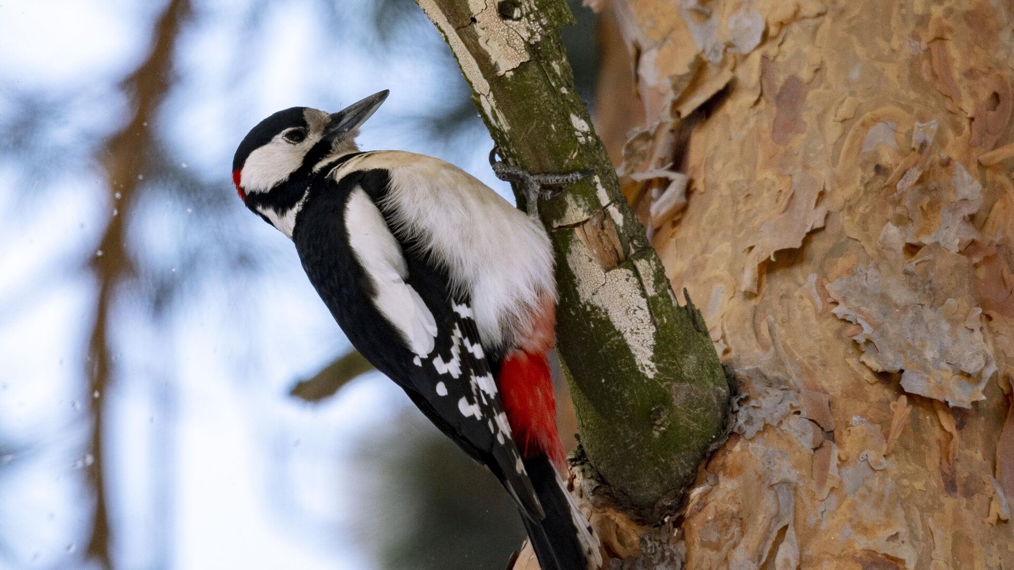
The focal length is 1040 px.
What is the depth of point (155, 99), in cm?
46.5
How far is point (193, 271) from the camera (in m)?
0.49
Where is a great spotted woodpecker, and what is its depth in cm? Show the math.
Location: (431, 297)
Edge pixels: (293, 111), (597, 565)
Apparent size = √((597 - 293)² + (565 - 111)²) = 546 px
Physical size ≈ 19.5 cm
Depth = focal length × physical size / apparent size = 1040 × 19.5 / 546 = 37.1 cm
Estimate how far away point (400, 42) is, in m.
0.51
